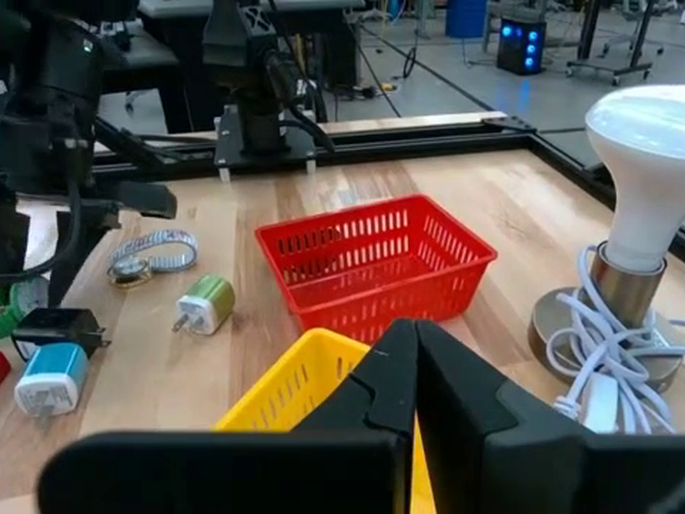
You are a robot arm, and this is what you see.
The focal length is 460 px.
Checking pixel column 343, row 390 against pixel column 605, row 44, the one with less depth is pixel column 343, row 390.
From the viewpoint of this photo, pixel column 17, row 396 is 28.3cm away.
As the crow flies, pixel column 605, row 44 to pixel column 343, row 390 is 526.3cm.
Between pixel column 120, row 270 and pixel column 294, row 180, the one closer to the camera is pixel column 120, row 270.
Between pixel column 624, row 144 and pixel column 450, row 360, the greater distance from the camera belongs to pixel column 624, row 144.
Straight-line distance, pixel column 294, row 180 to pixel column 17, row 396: 37.3cm.
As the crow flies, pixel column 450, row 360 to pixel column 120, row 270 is 38.9cm.
